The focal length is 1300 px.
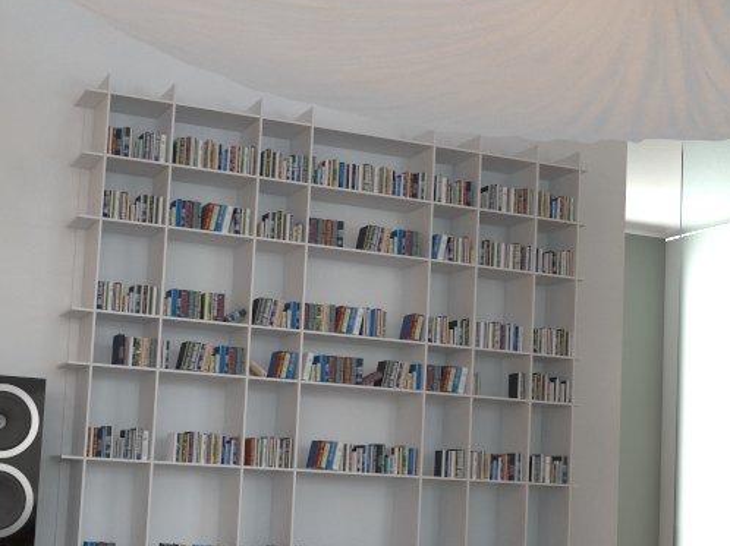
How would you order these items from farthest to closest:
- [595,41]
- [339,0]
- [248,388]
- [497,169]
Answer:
[497,169] > [248,388] > [595,41] > [339,0]

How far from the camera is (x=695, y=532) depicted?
9.50 feet

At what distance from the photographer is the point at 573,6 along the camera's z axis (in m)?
1.33

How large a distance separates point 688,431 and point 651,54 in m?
1.73

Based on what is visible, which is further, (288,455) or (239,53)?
(288,455)

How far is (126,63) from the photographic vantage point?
4.90 m

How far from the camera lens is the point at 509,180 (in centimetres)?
552

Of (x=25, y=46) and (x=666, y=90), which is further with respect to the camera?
(x=25, y=46)

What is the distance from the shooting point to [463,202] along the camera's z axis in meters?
5.19

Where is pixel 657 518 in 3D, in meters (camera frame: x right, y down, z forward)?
(1.87, 1.58, 8.28)

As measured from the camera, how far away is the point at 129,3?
1344 mm

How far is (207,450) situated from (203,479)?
9.3 inches

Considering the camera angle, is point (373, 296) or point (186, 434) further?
point (373, 296)

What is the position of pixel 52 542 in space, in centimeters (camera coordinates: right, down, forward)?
(-112, 96, 454)

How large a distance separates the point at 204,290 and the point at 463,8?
12.3ft

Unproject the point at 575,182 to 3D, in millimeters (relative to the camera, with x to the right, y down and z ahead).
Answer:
(864, -370, 5415)

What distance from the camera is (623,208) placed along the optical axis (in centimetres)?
575

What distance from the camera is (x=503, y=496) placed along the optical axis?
5.25 meters

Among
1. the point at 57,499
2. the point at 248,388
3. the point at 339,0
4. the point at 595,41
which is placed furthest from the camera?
the point at 248,388

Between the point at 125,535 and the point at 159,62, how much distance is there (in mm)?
1783

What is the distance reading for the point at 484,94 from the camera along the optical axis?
148cm

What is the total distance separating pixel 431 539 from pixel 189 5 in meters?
4.10

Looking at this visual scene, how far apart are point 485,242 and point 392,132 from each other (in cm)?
60
